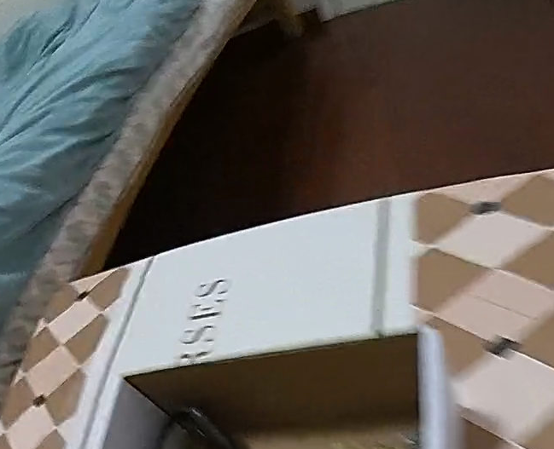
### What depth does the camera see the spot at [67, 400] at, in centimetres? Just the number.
40.2

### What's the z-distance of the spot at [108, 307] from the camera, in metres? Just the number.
0.470

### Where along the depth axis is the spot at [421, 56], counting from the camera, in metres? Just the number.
1.636

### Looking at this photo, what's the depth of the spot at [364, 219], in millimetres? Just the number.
400

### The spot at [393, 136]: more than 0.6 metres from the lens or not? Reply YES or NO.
YES

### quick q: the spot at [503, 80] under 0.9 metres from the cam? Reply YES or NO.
NO

